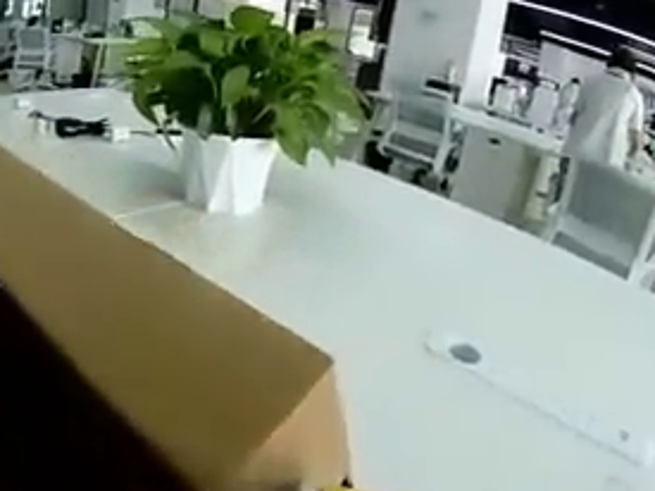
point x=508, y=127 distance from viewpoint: 3.26 m
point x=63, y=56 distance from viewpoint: 4.87 m
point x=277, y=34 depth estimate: 0.69 m
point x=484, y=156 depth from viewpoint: 3.10 m
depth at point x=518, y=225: 3.33 m
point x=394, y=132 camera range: 3.44 m
